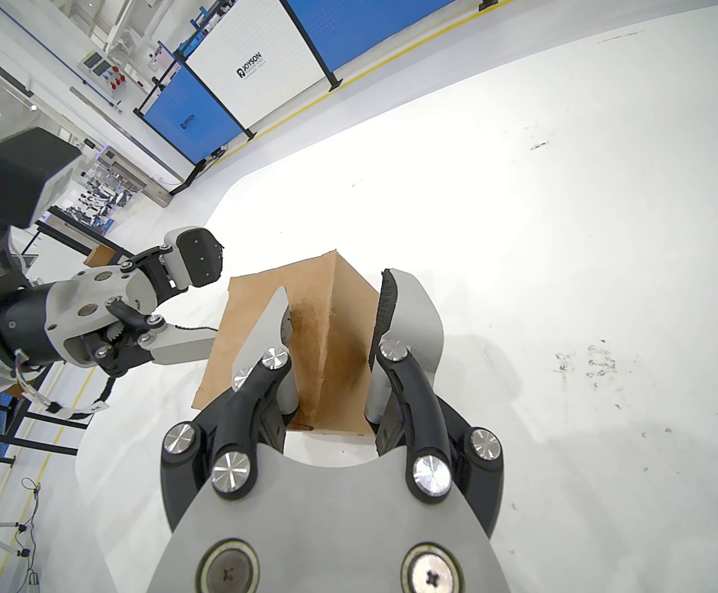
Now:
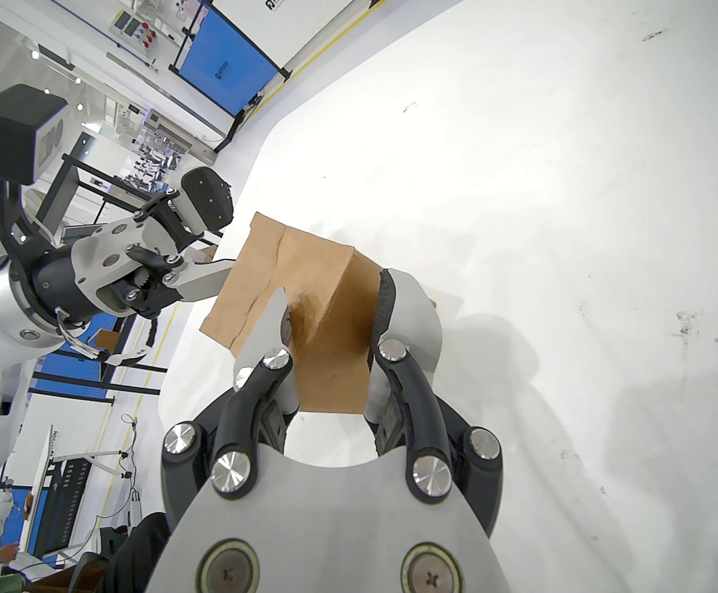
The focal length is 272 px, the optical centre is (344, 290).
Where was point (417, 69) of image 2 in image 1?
[366, 155]
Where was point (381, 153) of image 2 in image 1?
[333, 218]
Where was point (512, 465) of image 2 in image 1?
hidden
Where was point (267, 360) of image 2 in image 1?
on the gripper
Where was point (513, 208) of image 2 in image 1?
[434, 271]
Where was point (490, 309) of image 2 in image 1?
hidden
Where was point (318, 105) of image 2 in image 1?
[280, 170]
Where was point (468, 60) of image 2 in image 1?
[404, 154]
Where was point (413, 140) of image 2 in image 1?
[360, 211]
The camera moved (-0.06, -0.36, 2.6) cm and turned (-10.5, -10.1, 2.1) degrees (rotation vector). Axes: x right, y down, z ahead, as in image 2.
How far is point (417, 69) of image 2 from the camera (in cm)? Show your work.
In image 1: (366, 155)
Lens distortion: too large to triangulate
Estimated depth ≈ 26.2 cm
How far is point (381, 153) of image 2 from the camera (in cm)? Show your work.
In image 1: (333, 218)
Lens distortion: small
Corrected for the turn = (333, 218) rotated by (10.5, 10.1, -2.1) degrees = (378, 160)
Parallax in y = 160 - 153 = 7 px, too small to triangulate
Estimated depth ≈ 25.7 cm
